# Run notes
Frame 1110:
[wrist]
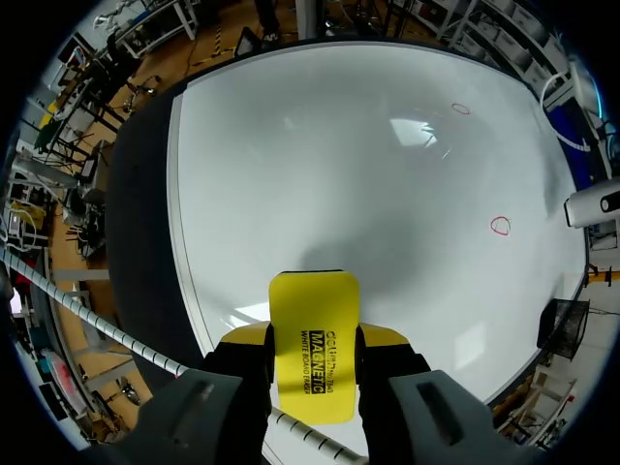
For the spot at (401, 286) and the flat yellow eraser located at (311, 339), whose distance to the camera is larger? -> I'd go with the spot at (401, 286).
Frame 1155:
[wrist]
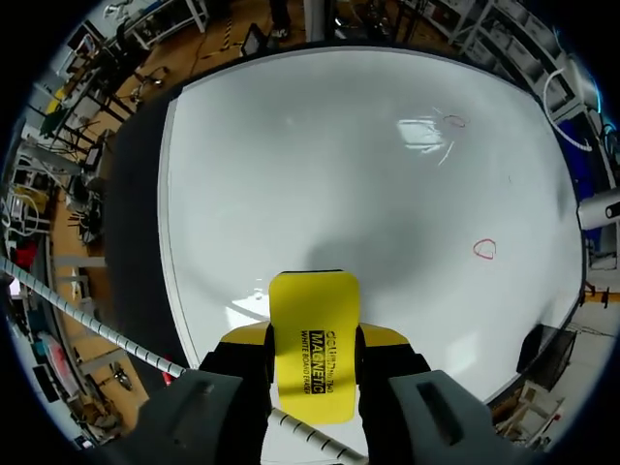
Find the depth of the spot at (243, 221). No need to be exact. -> The spot at (243, 221) sits about 18 cm away.
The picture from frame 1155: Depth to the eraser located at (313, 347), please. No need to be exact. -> About 10 cm.
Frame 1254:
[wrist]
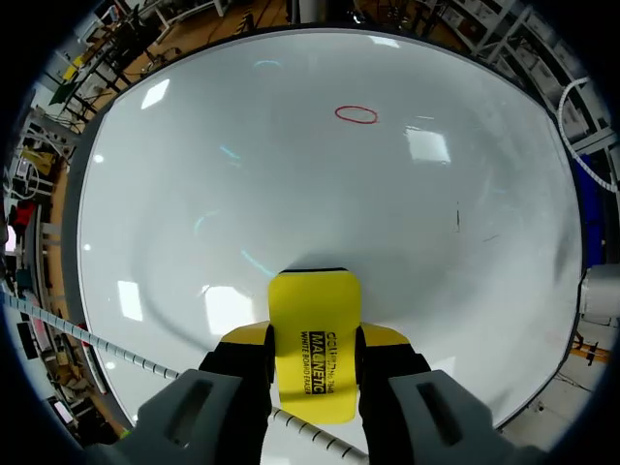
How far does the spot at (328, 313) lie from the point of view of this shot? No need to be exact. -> The spot at (328, 313) sits about 9 cm away.
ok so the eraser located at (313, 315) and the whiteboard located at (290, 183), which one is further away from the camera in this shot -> That's the whiteboard.
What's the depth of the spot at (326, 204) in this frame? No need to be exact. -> 13 cm.
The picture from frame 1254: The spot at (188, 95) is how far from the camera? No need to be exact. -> I'd estimate 14 cm.
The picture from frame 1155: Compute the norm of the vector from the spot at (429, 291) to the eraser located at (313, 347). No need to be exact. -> 13 cm or so.
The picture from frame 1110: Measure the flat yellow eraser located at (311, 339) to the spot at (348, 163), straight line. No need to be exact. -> They're about 15 cm apart.
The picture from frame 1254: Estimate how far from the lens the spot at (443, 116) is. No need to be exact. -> Maybe 14 cm.
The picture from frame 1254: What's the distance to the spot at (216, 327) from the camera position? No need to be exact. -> 13 cm or so.
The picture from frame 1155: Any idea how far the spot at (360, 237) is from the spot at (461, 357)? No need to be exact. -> They're about 19 cm apart.
